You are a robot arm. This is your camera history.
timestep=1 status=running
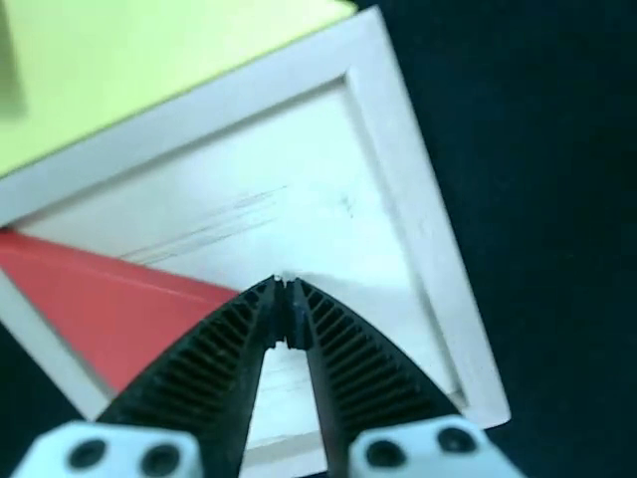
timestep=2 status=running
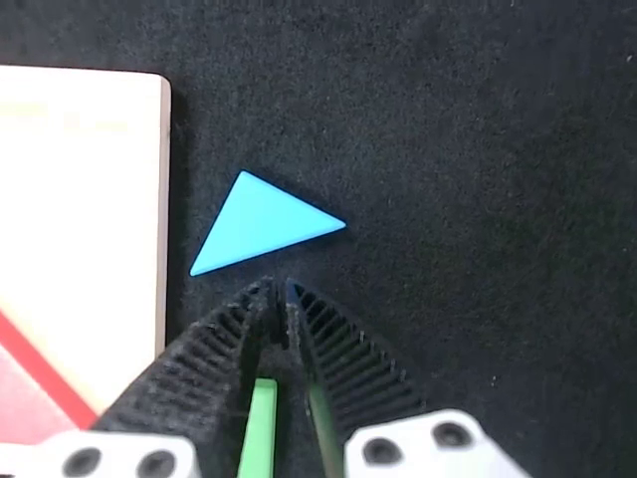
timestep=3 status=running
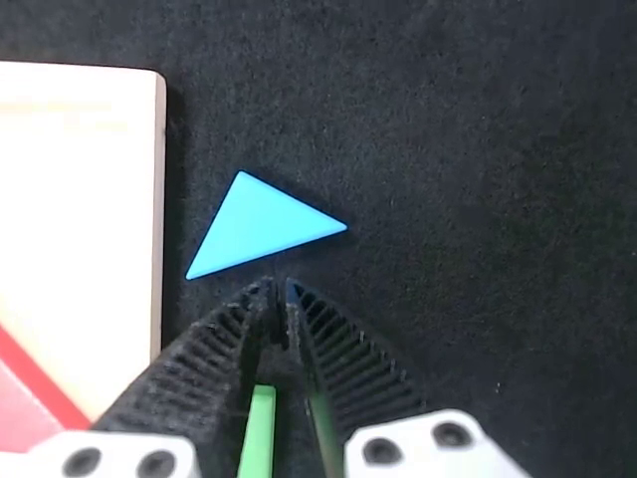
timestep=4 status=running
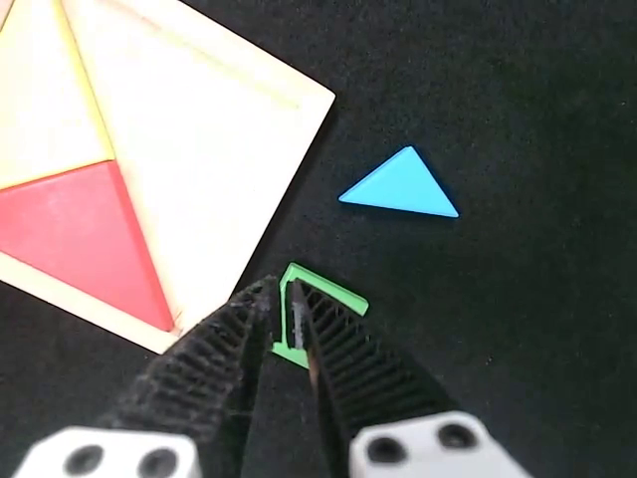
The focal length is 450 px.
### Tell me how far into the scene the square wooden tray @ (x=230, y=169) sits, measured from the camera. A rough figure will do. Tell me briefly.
Maybe 173 millimeters.

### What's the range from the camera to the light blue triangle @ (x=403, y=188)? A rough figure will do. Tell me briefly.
Roughly 172 millimeters from the viewpoint.

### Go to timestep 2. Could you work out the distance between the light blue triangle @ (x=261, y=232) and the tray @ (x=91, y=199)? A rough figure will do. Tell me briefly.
Estimated: 54 millimeters.

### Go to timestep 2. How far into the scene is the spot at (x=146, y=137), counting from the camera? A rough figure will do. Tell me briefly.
I'd estimate 132 millimeters.

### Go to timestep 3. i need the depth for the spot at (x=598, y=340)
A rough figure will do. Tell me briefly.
Its depth is about 137 millimeters.

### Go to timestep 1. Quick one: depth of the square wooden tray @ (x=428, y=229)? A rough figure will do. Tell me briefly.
Somewhere near 120 millimeters.

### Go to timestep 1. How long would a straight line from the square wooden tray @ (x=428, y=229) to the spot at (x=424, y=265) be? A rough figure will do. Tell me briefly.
approx 11 millimeters

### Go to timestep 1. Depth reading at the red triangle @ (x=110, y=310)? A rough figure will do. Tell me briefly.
Depth: 128 millimeters.

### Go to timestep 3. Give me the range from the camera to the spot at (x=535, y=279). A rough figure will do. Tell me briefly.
The camera is 135 millimeters from the spot at (x=535, y=279).

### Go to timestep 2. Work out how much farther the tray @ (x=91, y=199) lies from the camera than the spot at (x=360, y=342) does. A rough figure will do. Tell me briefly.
I'd say 31 millimeters.

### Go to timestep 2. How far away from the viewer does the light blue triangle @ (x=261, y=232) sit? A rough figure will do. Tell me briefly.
130 millimeters.

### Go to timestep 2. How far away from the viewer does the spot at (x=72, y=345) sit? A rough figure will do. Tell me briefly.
I'd estimate 140 millimeters.

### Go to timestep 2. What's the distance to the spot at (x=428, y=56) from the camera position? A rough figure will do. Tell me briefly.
Estimated at 135 millimeters.

